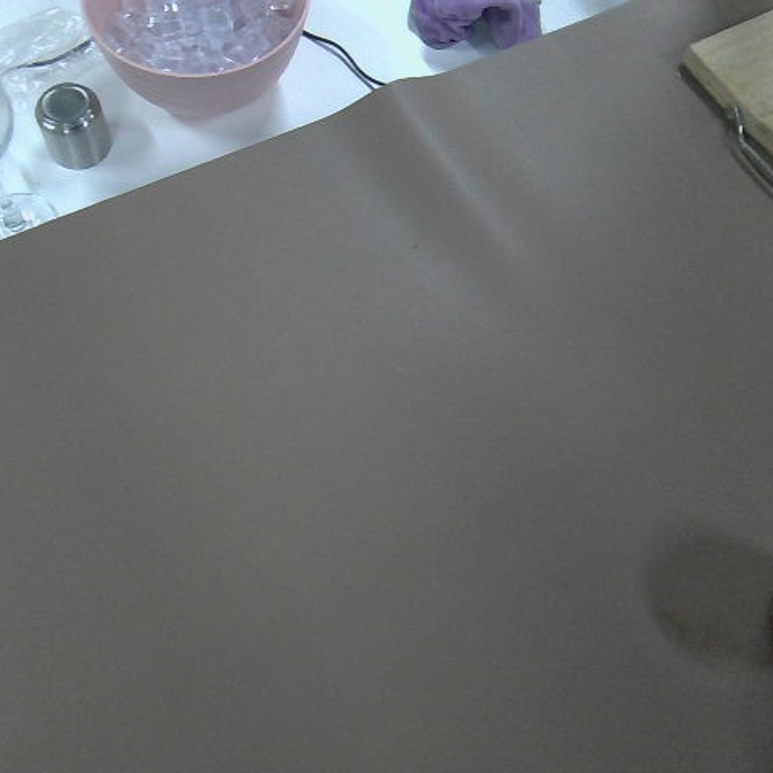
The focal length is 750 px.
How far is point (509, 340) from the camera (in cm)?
52.2
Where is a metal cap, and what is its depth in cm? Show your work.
Position in the image: (68, 111)
Endpoints: (43, 137), (102, 114)
Apparent span = √((102 − 43)² + (137 − 114)²) = 63 px
Real span ≈ 5.2 cm
Depth = focal length × real span ÷ apparent span = 750 × 5.2 ÷ 63 = 61.9 cm
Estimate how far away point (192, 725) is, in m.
0.424
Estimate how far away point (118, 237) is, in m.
0.545
